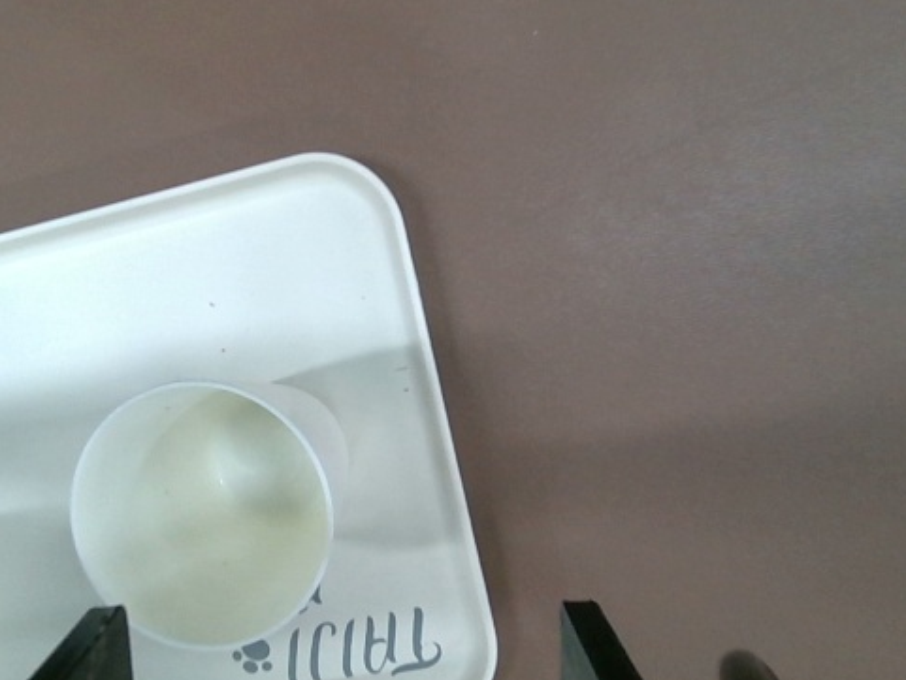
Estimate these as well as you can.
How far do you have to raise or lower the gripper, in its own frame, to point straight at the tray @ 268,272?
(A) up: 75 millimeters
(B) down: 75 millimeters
(A)
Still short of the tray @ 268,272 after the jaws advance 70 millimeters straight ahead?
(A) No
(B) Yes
(B)
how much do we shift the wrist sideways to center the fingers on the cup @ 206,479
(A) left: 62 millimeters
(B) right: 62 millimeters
(A)
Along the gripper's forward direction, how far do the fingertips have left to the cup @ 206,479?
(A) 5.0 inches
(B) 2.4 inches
(A)
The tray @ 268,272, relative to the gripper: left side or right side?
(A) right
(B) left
(B)
